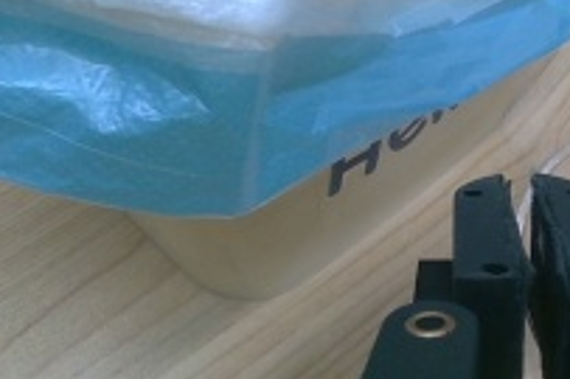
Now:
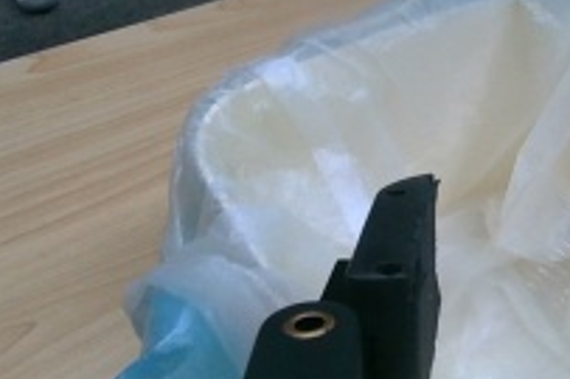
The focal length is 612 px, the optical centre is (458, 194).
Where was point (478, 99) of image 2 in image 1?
out of view
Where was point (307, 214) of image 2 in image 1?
out of view
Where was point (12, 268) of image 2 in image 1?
out of view
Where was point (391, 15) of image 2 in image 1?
out of view
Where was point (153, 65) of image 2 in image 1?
out of view
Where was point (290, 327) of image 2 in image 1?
on the gripper
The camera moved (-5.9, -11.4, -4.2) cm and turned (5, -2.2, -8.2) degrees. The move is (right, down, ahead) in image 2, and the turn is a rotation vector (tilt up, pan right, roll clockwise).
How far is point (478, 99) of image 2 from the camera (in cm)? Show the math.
Same point in image 1: out of view, so can't triangulate
Depth ~ 25.6 cm
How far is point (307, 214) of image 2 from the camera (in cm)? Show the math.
Same point in image 1: out of view, so can't triangulate
Depth ~ 20.7 cm
